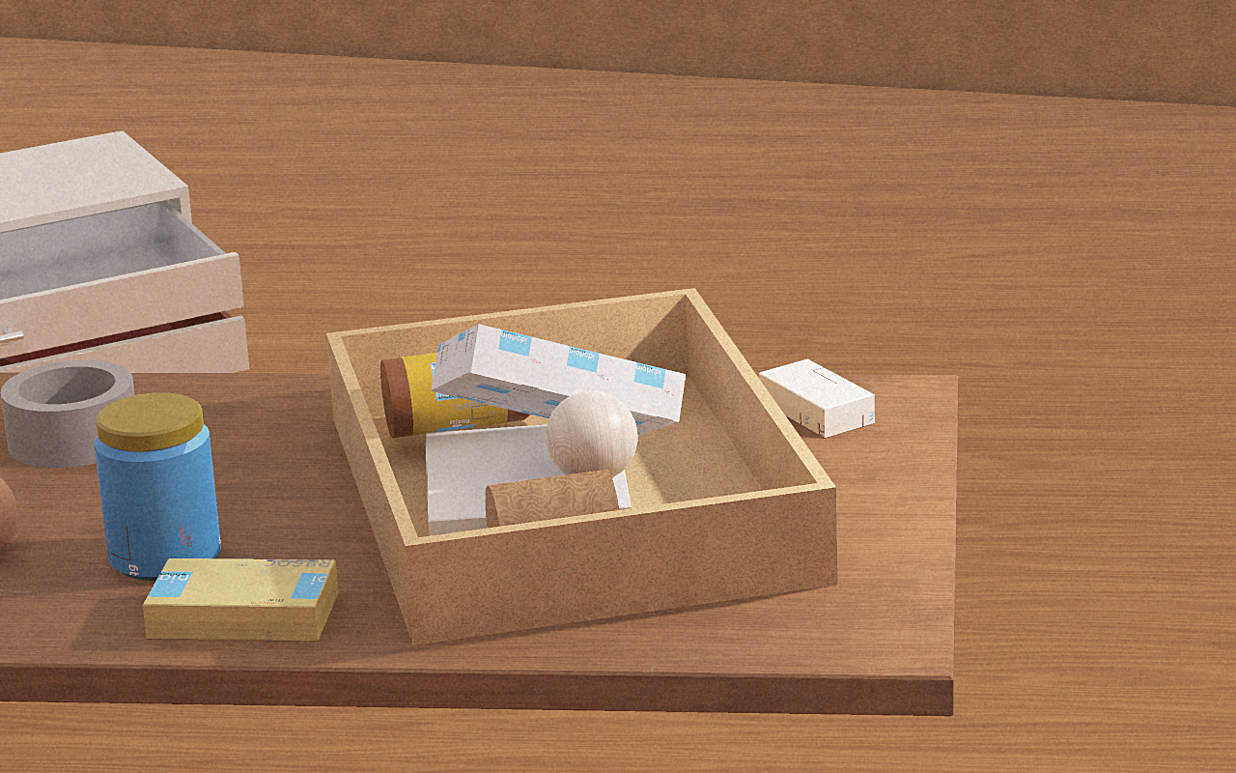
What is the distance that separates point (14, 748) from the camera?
3.58 metres

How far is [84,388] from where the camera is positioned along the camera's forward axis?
2.41m

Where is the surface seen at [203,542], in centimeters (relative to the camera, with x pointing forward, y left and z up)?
(215.3, 29.7, -11.2)

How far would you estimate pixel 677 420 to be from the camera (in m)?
2.22

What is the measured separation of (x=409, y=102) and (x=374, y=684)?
154.13 inches

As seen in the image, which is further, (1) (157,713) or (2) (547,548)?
(1) (157,713)

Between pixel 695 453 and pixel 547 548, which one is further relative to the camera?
pixel 695 453

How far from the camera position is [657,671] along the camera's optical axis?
2.00 meters

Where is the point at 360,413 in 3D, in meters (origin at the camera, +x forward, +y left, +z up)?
(2.227, 0.190, -0.020)

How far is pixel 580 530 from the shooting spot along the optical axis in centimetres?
204.1

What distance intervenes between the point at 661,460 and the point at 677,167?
3161 millimetres

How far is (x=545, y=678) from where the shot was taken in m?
2.00

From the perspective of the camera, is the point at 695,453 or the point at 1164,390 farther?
the point at 1164,390

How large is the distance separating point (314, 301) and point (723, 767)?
165.6 cm

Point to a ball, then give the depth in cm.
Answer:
(591,434), 214.3 cm

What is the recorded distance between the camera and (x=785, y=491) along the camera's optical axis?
2.07m

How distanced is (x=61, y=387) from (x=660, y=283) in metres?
2.54

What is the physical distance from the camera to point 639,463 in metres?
2.30
